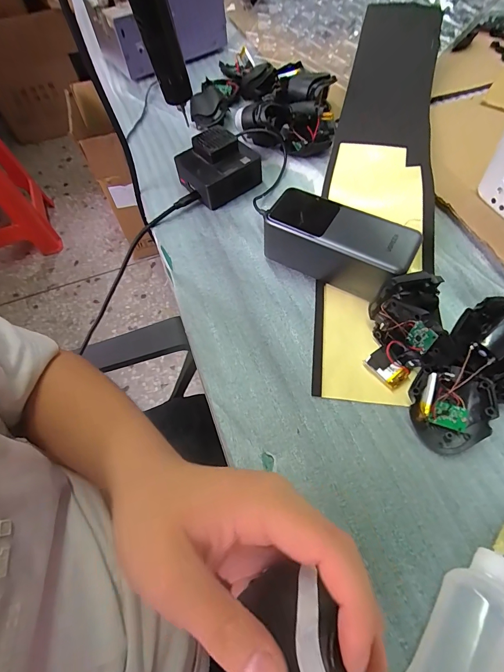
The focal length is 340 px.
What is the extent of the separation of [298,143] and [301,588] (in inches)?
17.77

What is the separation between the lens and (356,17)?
0.535m

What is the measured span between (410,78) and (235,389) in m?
0.489

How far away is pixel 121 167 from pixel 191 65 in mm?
524

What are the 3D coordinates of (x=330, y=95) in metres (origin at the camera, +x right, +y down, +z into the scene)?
(0.107, -0.329, 0.464)

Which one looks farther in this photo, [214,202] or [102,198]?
[102,198]

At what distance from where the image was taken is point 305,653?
12.8 cm

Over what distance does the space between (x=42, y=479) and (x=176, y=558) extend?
0.183 metres

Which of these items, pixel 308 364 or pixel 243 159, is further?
pixel 243 159

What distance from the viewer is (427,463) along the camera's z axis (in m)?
0.236

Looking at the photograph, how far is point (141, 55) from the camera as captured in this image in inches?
20.82

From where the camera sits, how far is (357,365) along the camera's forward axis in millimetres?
275

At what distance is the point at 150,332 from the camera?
0.504 metres

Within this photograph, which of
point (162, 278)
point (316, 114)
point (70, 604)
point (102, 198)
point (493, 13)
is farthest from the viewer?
point (102, 198)

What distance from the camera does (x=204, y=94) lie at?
0.472 meters

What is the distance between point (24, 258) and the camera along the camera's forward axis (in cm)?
154.4

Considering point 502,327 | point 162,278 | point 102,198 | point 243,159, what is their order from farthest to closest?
point 102,198 → point 162,278 → point 243,159 → point 502,327

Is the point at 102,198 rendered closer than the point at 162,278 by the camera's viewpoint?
No

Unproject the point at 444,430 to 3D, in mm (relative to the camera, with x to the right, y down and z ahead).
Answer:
(137, 68, 242)

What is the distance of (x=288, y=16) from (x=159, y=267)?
3.160 ft

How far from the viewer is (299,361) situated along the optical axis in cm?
28.2

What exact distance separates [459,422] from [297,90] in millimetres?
446

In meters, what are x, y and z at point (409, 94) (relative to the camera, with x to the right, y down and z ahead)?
(0.208, -0.320, 0.450)
